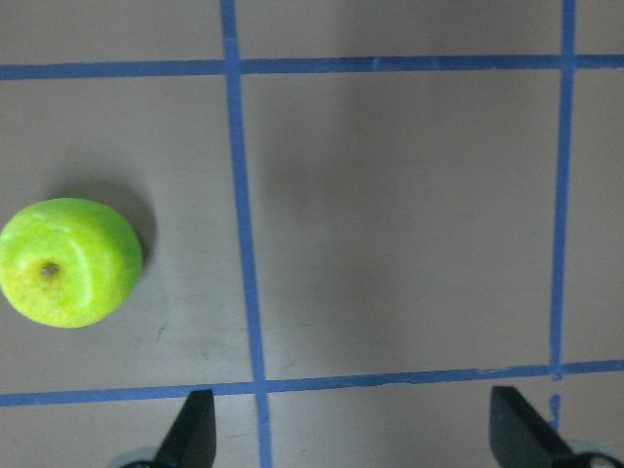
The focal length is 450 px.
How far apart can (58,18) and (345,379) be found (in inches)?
12.67

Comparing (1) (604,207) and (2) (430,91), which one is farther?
(1) (604,207)

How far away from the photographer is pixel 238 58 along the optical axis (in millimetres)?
301

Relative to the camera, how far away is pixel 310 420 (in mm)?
356

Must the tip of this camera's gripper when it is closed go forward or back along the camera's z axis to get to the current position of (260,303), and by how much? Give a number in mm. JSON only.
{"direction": "forward", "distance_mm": 175}

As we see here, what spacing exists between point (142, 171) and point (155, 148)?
1.8cm

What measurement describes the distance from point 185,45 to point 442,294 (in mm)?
254

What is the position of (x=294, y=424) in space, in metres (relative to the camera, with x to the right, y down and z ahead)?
(-0.017, 0.151, 0.356)

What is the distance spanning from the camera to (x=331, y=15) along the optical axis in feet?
0.982

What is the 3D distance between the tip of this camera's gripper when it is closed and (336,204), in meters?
0.182

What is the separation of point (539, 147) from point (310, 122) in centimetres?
16.7

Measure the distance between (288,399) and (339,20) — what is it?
0.278 meters

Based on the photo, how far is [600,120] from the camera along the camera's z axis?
326 mm

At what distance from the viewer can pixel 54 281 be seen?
273 millimetres

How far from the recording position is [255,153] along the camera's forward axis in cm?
31.4

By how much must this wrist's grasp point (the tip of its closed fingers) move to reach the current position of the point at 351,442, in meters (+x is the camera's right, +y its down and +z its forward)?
(0.016, 0.110, 0.202)

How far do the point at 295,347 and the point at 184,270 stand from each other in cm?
10.1

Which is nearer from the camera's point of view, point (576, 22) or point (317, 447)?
point (576, 22)

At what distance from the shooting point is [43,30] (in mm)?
290

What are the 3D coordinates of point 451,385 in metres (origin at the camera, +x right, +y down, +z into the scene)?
(0.108, 0.121, 0.359)

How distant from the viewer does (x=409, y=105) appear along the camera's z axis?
315mm

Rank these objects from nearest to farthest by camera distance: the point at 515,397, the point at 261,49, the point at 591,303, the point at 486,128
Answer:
the point at 515,397 < the point at 261,49 < the point at 486,128 < the point at 591,303

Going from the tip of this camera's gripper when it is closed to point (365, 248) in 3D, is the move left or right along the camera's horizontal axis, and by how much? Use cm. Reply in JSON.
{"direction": "right", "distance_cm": 2.4}

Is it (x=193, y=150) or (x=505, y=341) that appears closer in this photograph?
(x=193, y=150)

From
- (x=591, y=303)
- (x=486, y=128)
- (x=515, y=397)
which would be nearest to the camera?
(x=515, y=397)

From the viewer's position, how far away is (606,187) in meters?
0.336

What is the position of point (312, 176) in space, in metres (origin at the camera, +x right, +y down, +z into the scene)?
(-0.003, -0.040, 0.320)
